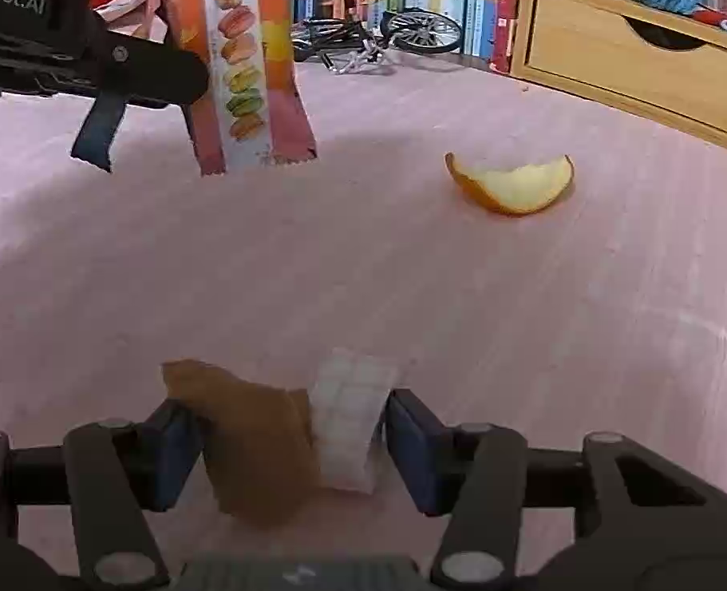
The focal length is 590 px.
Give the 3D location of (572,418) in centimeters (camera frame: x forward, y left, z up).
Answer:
(18.9, -7.0, -4.2)

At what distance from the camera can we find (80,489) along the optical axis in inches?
2.73

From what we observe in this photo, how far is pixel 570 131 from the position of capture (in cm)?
39.1

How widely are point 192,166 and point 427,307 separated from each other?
157 mm

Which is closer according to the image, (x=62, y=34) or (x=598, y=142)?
(x=62, y=34)

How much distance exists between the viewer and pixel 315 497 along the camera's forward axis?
160 mm

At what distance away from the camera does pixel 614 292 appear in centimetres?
24.4

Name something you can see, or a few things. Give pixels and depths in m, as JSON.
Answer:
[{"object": "macaron wrapper", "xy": [246, 59], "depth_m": 0.198}, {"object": "pink cloth", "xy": [548, 305], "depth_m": 0.234}, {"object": "orange peel", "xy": [512, 189], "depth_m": 0.288}, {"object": "brown scrap", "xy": [257, 449], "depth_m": 0.124}]

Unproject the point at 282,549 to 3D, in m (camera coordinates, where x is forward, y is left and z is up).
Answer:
(0.140, 0.019, -0.064)

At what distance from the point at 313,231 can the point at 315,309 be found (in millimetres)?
54

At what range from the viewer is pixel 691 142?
0.405 m

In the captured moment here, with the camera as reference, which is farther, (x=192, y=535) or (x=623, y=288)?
(x=623, y=288)

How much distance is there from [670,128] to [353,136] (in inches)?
10.52

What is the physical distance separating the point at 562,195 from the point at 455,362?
5.93 inches

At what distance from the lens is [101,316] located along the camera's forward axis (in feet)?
0.686

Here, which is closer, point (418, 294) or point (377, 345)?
point (377, 345)

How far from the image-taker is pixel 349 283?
0.236 m

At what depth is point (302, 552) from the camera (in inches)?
5.51
